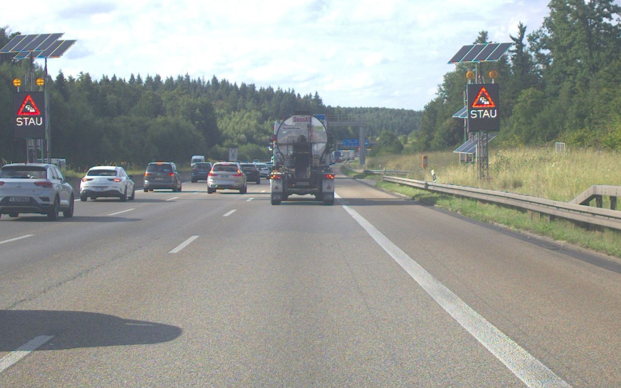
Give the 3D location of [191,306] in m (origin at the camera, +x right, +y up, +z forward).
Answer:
(-1.33, -1.26, 16.06)

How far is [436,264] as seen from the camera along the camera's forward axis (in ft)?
75.5

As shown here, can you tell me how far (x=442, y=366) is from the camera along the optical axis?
37.1 feet

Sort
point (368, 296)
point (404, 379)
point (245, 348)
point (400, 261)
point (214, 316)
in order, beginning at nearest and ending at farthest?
point (404, 379) < point (245, 348) < point (214, 316) < point (368, 296) < point (400, 261)

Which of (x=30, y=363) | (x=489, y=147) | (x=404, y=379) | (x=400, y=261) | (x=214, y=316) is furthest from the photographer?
(x=489, y=147)

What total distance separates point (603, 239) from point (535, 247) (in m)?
1.41

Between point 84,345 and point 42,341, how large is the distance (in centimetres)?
51

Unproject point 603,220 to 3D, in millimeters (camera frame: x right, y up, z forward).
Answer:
(5523, -489, 26928)

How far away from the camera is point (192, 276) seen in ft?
66.6

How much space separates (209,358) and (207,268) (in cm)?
1053

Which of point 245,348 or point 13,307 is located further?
point 13,307

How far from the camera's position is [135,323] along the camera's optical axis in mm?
14452

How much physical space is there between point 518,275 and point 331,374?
10265 millimetres

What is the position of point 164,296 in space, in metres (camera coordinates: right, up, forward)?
(-1.75, -1.23, 17.18)

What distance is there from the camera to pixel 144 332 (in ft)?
44.4

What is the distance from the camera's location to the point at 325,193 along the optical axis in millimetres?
54177

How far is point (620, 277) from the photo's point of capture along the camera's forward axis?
66.4 feet

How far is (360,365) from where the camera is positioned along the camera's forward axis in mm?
11342

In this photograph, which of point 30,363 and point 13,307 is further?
point 13,307

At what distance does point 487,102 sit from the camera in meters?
61.8

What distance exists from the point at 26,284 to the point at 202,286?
2.38 m

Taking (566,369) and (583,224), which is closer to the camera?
(566,369)

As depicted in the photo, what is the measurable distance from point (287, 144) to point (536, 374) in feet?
144
